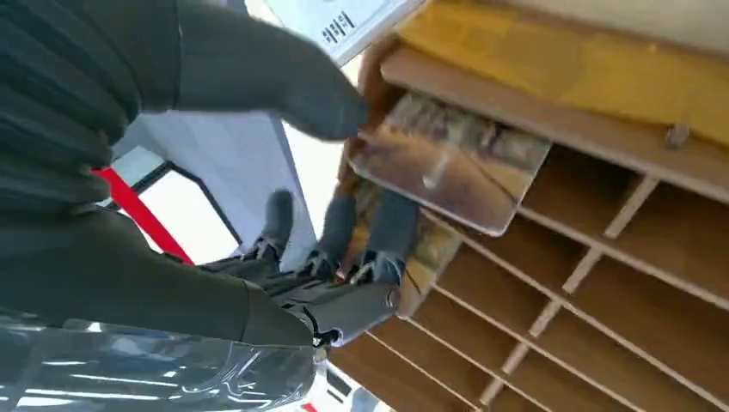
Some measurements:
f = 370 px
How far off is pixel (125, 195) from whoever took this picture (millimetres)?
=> about 907 millimetres
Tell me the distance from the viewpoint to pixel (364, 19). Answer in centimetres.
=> about 17.6 centimetres
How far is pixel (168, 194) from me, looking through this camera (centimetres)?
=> about 306.9 centimetres
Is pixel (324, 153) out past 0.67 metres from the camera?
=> nope
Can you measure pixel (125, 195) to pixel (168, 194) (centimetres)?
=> about 239.8 centimetres
